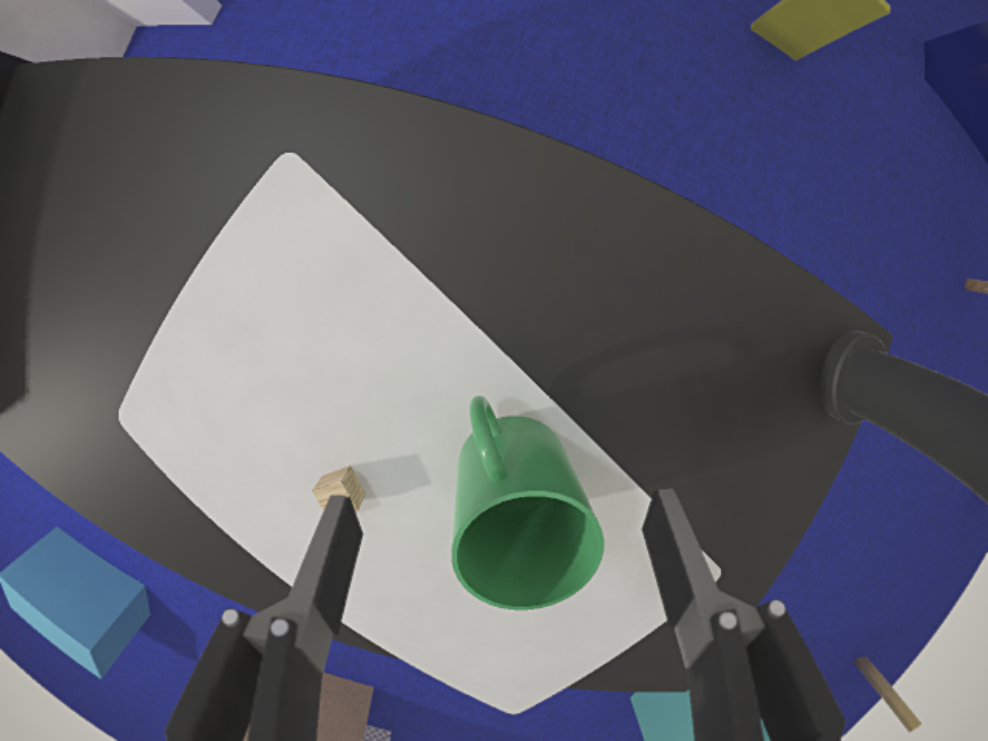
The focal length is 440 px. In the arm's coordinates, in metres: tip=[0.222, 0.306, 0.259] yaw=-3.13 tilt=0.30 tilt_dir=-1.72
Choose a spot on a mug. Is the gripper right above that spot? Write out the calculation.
Mug: at (521, 531)
Going straight down, the gripper lands at: (486, 374)
Gap right in the image ≈ 0.022 m
Gap up in the image ≈ -0.113 m
Image right, in the arm's axes = (cos(yaw), sin(yaw)) = (cos(-3.13), sin(-3.13)) = (-1.000, -0.012)
Image up, in the arm's axes = (-sin(yaw), cos(yaw)) = (0.012, -1.000)
Move = gap right × image right + gap up × image up = 0.022 × (-1.000, -0.012) + (-0.113) × (0.012, -1.000) = (-0.023, 0.113) m
Goal = tip + move = (0.222, 0.306) + (-0.023, 0.113) = (0.199, 0.419) m
Distance to move = √((-0.023)² + 0.113²) = 0.115 m
Lined up (within 0.02 m)? 0.115 ≥ 0.02, so no
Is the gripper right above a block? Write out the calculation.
Block: at (340, 485)
Going straight down, the gripper lands at: (486, 374)
Gap right in the image ≈ -0.111 m
Gap up in the image ≈ -0.074 m
Image right, in the arm's axes = (cos(yaw), sin(yaw)) = (cos(-3.13), sin(-3.13)) = (-1.000, -0.012)
Image up, in the arm's axes = (-sin(yaw), cos(yaw)) = (0.012, -1.000)
Move = gap right × image right + gap up × image up = -0.111 × (-1.000, -0.012) + (-0.074) × (0.012, -1.000) = (0.110, 0.075) m
Goal = tip + move = (0.222, 0.306) + (0.110, 0.075) = (0.332, 0.381) m
Distance to move = √(0.110² + 0.075²) = 0.133 m
Lined up (within 0.02 m)? 0.133 ≥ 0.02, so no
